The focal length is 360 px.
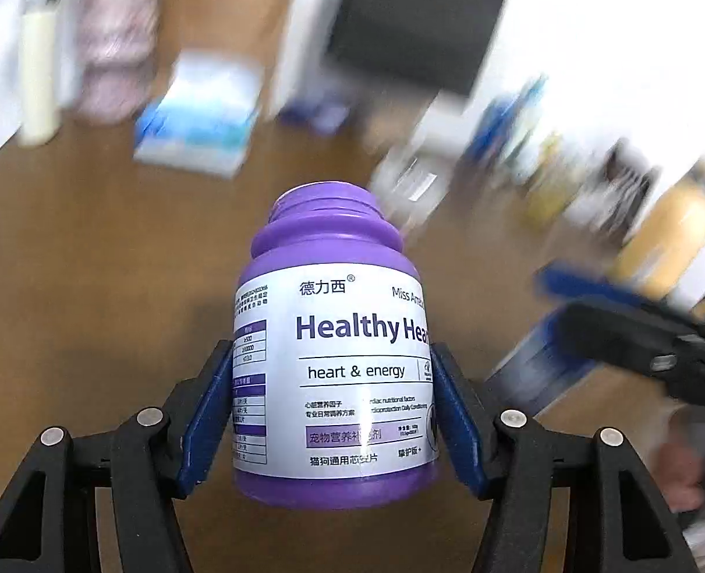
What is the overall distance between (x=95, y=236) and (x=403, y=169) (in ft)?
0.981

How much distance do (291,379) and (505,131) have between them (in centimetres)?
83.2

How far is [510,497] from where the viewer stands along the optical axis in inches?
2.24

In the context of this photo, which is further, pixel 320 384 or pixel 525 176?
pixel 525 176

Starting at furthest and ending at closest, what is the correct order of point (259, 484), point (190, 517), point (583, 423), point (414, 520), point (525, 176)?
point (525, 176)
point (583, 423)
point (414, 520)
point (190, 517)
point (259, 484)

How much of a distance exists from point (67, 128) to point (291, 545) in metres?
0.563

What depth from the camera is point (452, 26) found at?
1.438ft

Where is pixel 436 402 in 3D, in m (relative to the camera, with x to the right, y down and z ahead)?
(0.025, 0.034, 0.100)

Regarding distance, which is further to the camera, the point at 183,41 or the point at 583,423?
the point at 183,41

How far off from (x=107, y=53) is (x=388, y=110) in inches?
18.37

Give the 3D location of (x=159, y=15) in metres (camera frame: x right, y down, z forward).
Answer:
(-0.282, -0.397, 0.359)

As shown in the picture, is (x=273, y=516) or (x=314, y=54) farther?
(x=314, y=54)

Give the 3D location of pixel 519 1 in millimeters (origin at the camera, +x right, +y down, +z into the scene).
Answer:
(376, -594, 523)

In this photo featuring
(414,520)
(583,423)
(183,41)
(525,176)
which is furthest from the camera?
(525,176)

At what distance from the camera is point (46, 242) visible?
22.7 cm

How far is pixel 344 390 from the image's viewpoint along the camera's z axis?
82mm

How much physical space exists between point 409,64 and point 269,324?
1.761 feet

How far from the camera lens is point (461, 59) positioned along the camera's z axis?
481mm

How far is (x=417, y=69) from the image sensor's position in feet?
1.593

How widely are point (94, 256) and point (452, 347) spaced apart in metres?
0.319

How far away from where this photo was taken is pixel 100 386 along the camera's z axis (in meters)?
0.177

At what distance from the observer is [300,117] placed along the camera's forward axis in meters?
0.585

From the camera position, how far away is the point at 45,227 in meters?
0.237
